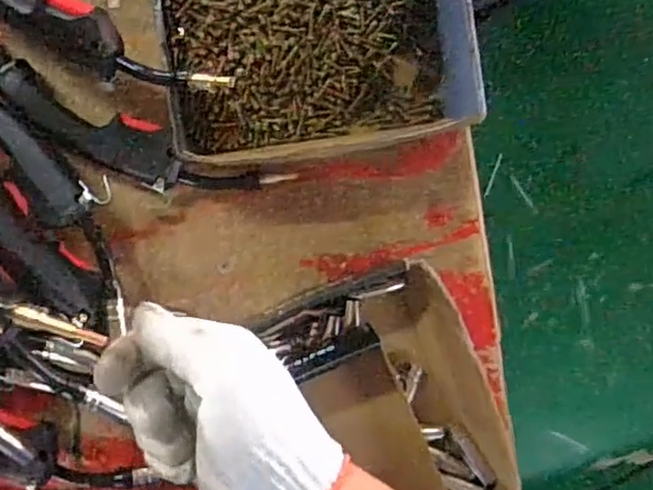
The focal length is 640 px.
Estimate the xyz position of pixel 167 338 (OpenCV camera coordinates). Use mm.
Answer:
(-82, 48, 333)

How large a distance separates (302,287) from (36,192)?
0.778 ft

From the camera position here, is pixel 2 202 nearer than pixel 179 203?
Yes

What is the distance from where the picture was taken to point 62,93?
0.525 meters

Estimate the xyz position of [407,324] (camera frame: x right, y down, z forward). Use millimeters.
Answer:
(73, 71, 602)

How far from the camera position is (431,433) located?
601 millimetres

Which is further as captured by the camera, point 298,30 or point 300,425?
point 298,30

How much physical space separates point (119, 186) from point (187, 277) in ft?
0.324

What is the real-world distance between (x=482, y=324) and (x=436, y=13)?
28.5cm

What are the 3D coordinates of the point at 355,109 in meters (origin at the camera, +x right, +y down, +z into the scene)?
(0.025, -0.119, 0.557)

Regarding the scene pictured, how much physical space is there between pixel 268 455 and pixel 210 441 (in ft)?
0.098

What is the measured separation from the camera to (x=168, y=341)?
13.09 inches

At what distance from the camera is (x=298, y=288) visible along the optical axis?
22.63 inches

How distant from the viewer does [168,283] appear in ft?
1.816

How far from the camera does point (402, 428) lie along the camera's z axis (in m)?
0.520

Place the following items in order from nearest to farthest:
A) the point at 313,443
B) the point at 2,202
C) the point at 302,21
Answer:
the point at 313,443, the point at 2,202, the point at 302,21

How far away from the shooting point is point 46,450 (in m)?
0.537

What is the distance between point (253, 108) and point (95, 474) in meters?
0.342

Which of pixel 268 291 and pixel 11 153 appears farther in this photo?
pixel 268 291

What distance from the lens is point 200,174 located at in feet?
1.776

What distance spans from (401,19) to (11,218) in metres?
0.366

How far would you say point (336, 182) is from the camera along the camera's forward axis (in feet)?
1.895

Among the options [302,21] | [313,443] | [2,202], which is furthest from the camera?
[302,21]
